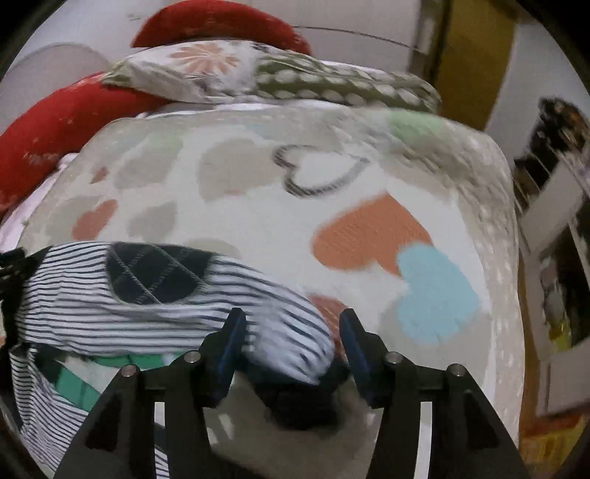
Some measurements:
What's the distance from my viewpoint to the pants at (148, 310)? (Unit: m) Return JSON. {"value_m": 0.121}
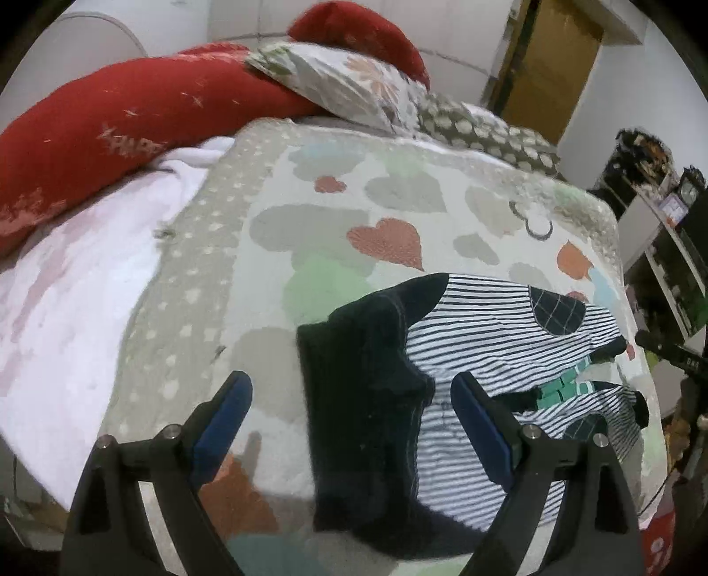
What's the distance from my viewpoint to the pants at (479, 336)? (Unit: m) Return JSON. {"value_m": 0.226}
